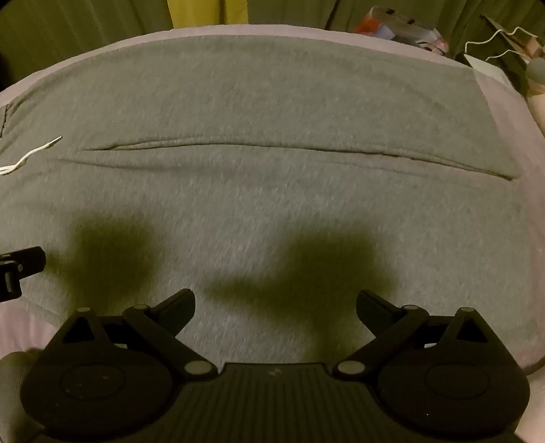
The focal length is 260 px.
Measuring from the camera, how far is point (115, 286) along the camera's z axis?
10.60 inches

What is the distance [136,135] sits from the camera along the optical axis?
0.313 m

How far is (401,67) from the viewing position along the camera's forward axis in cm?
37.4

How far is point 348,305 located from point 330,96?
0.953 feet

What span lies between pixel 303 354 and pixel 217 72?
41.9 centimetres

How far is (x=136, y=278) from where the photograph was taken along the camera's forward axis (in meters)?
0.274

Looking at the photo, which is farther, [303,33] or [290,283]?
[303,33]

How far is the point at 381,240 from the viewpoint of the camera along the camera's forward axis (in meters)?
0.299

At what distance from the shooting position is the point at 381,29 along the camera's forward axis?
70.9 centimetres

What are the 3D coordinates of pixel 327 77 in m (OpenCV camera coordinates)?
(0.088, -0.229, 0.354)

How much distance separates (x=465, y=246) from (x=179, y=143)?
1.429 ft

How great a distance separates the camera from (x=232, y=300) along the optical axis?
277 millimetres

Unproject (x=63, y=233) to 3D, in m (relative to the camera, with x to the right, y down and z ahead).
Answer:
(-0.296, 0.017, 0.272)

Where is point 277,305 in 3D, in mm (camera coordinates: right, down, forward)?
(6, 95, 279)

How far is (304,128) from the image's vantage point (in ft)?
1.058

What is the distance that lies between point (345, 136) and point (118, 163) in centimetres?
31.4

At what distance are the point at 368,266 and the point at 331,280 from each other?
0.050 meters

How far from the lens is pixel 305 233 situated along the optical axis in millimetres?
298

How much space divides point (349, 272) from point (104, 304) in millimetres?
311

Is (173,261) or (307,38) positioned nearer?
(173,261)
